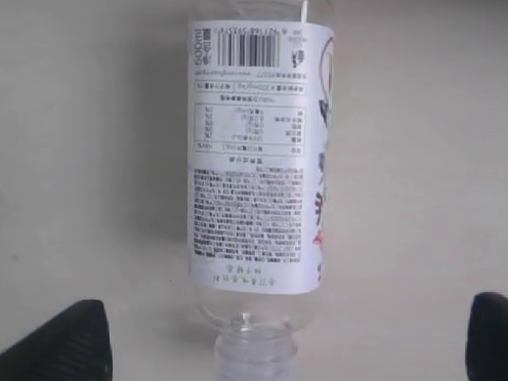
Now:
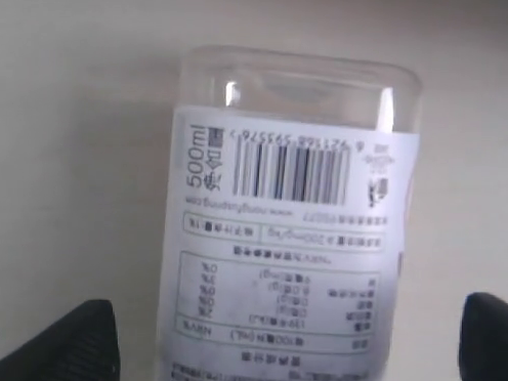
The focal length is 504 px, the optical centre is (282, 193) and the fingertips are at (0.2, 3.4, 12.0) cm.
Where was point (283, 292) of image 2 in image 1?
[249, 120]
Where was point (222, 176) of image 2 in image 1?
[212, 55]
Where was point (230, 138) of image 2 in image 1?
[214, 33]
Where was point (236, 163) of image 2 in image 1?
[218, 47]
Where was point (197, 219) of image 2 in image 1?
[201, 83]
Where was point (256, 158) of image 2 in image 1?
[228, 43]
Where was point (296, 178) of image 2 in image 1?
[251, 53]
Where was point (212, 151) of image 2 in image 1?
[206, 42]
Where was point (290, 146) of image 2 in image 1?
[246, 34]
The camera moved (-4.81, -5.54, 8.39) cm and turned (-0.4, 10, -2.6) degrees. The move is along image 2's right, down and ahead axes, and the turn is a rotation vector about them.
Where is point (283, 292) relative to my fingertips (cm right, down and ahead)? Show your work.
In image 1: (249, 120)
Lens distortion: small
Without the rotation = (249, 120) rotated by (0.4, -10, 2.6) degrees = (162, 111)
Shift in y = 111 - 292 = -181 px
Pixels from centre = 111 - 193 = -82 px
Depth = (focal length * move down - pixels from centre * move ahead) / shift = (504 * (-5.54) - (-82) * 8.39) / (-181) = (-2792.16 - (-687.98)) / (-181) = -2104.18 / (-181) = 11.6 cm
Right of the camera = (x - centre x) * depth / focal length = (283 - 282) * 11.6 / 504 = 0.0 cm
Down from the camera = (y - centre y) * depth / focal length = (292 - 193) * 11.6 / 504 = 2.3 cm
From the fingertips = (right, down, depth) - fingertips = (0.0, 2.3, 11.6) - (0.2, 3.4, 12.0) = (-0.2, -1.1, -0.4) cm
Would closing now pinch that exact spot? maybe
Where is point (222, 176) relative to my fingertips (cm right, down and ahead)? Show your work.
In image 1: (212, 55)
Lens distortion: small
Without the rotation = (212, 55) rotated by (0.4, -10, 2.6) degrees = (126, 40)
Shift in y = 40 - 176 = -136 px
Pixels from centre = 40 - 193 = -153 px
Depth = (focal length * move down - pixels from centre * move ahead) / shift = (504 * (-5.54) - (-153) * 8.39) / (-136) = (-2792.16 - (-1283.67)) / (-136) = -1508.49 / (-136) = 11.1 cm
Right of the camera = (x - centre x) * depth / focal length = (222 - 282) * 11.1 / 504 = -1.3 cm
Down from the camera = (y - centre y) * depth / focal length = (176 - 193) * 11.1 / 504 = -0.4 cm
From the fingertips = (right, down, depth) - fingertips = (-1.3, -0.4, 11.1) - (0.2, 3.4, 12.0) = (-1.5, -3.8, -0.9) cm
Would closing now pinch that exact spot? no
